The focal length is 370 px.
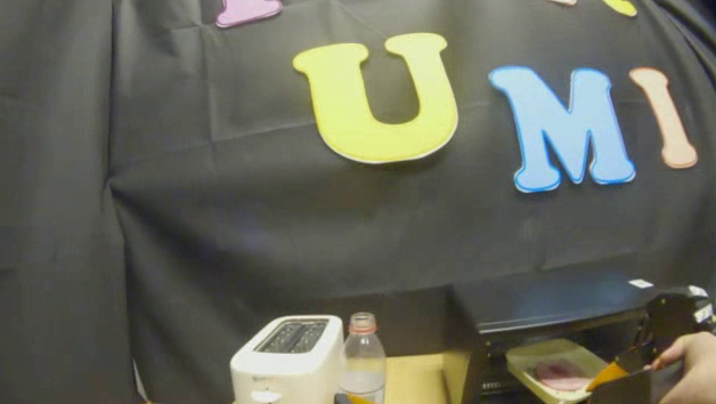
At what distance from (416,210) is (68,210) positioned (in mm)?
777

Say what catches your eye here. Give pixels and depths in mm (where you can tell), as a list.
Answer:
- clear plastic bottle (363, 362)
- white toaster (286, 382): 410 mm

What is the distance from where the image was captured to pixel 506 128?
0.80 meters

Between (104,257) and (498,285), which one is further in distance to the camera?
(104,257)

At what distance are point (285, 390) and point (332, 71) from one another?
0.75 metres

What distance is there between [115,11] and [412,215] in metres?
1.20

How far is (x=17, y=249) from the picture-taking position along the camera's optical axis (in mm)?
469

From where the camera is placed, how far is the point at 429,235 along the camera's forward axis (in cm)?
78.9

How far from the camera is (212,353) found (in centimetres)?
79.6

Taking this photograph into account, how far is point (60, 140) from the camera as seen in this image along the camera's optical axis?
63.3 centimetres

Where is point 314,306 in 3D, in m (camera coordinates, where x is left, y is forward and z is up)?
(0.091, 0.788, -0.265)

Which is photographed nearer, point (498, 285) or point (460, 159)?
point (498, 285)

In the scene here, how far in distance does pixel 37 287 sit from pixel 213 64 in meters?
0.76

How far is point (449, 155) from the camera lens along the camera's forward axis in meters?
0.80

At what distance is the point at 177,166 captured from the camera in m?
0.80

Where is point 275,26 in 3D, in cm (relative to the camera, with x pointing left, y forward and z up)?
(18.1, 87.5, 54.4)

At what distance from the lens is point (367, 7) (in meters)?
0.87
